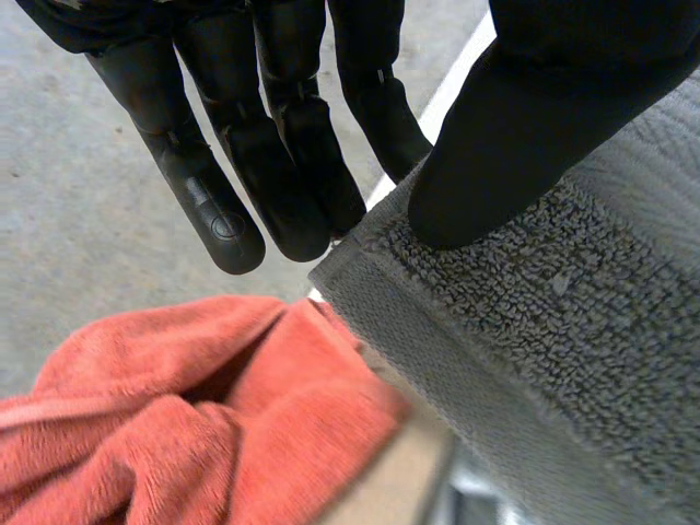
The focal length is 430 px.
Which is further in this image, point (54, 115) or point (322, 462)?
point (54, 115)

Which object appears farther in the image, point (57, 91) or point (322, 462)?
point (57, 91)

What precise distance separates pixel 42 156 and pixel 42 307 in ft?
0.584

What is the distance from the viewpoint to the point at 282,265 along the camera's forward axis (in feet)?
1.986

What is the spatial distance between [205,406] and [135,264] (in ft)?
1.204

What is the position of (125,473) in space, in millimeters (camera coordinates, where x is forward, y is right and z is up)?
(187, -99, -91)

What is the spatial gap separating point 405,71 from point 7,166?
1.761 feet

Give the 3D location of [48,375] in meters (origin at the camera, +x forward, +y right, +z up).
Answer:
(0.248, -0.176, -0.064)

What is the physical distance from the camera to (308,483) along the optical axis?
16.9 centimetres

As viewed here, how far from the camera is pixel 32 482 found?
0.688 ft

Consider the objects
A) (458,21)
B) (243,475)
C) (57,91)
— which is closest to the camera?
(243,475)

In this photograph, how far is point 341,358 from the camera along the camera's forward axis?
25.5 centimetres

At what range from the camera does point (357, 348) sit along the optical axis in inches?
11.65

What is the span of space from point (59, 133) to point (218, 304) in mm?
338

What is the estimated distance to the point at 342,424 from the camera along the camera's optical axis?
0.567 ft

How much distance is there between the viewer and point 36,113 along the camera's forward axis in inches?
19.38

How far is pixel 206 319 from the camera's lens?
0.316 metres

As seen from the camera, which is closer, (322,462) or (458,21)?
(322,462)

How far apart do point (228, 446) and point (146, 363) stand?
0.241 feet

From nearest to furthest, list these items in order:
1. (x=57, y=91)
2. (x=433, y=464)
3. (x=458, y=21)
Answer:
(x=433, y=464)
(x=57, y=91)
(x=458, y=21)

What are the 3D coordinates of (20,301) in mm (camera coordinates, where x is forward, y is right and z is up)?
(498, -388, -41)

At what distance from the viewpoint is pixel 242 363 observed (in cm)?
29.8

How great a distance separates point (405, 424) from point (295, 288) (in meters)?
0.451
